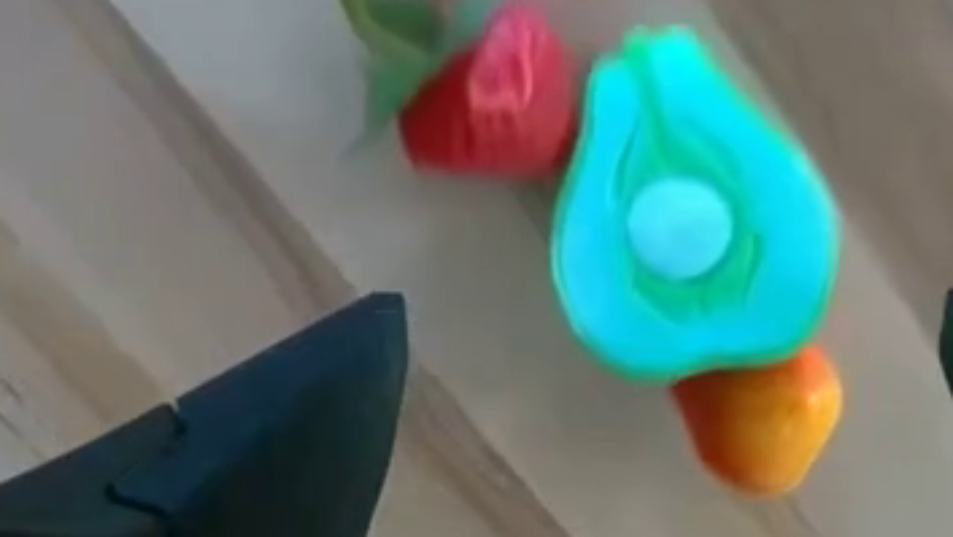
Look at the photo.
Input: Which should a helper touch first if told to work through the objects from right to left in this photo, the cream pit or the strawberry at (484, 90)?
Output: The cream pit
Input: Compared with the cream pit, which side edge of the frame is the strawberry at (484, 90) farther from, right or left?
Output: Right
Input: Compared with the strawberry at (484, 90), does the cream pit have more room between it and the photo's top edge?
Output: Yes
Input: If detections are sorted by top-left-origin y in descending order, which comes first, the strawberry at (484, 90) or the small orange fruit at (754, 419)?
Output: The small orange fruit
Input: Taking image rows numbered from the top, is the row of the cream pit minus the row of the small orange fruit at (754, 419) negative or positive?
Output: Negative
